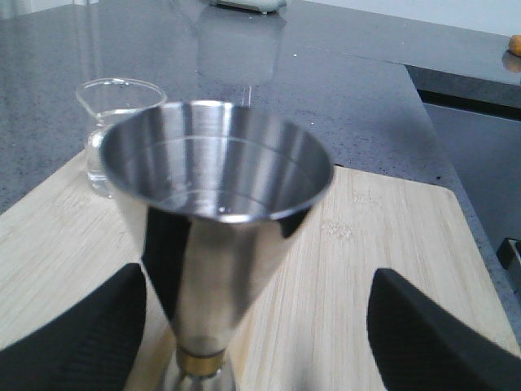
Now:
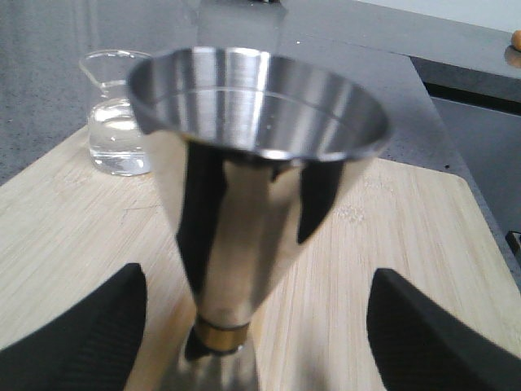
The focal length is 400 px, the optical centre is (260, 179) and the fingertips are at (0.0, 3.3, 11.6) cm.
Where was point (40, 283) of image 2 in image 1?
[39, 307]
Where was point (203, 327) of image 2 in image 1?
[183, 355]
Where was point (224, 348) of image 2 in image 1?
[203, 372]
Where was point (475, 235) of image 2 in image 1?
[461, 249]
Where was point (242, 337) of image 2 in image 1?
[220, 362]
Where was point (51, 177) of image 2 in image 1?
[51, 203]
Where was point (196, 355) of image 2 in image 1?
[178, 379]
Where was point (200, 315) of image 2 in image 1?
[179, 345]
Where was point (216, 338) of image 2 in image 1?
[195, 364]
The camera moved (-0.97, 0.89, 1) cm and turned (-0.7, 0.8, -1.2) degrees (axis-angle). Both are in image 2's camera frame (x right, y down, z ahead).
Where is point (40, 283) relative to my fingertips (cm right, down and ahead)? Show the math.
Same point in image 1: (39, 307)
Lens distortion: small
Corrected for the turn = (39, 307) rotated by (0.7, -0.8, 1.2) degrees = (30, 298)
Shift in y = 298 - 283 = 15 px
Pixels from centre = 298 - 179 = 119 px
Depth = (focal length * move down - pixels from centre * move ahead) / shift = (400 * 0.89 - 119 * 1) / 15 = (356 - 119) / 15 = 237 / 15 = 15.8 cm
Right of the camera = (x - centre x) * depth / focal length = (40 - 260) * 15.8 / 400 = -8.7 cm
Down from the camera = (y - centre y) * depth / focal length = (283 - 179) * 15.8 / 400 = 4.1 cm
Offset = (right, down, depth) - fingertips = (-8.7, 4.1, 15.8) - (0.0, 3.3, 11.6) = (-8.7, 0.8, 4.2) cm
Would the fingertips close on that exact spot? no
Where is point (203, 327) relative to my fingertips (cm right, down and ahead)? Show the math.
Same point in image 1: (183, 355)
Lens distortion: small
Corrected for the turn = (183, 355) rotated by (0.7, -0.8, 1.2) degrees = (174, 348)
Shift in x = 174 - 203 = -29 px
Pixels from centre = 174 - 260 = -86 px
Depth = (focal length * move right - pixels from centre * move ahead) / shift = (400 * (-0.97) - (-86) * 1) / (-29) = (-388 - (-86)) / (-29) = -302 / (-29) = 10.4 cm
Right of the camera = (x - centre x) * depth / focal length = (203 - 260) * 10.4 / 400 = -1.5 cm
Down from the camera = (y - centre y) * depth / focal length = (327 - 179) * 10.4 / 400 = 3.8 cm
Offset = (right, down, depth) - fingertips = (-1.5, 3.8, 10.4) - (0.0, 3.3, 11.6) = (-1.5, 0.5, -1.2) cm
Would the fingertips close on that exact spot? yes
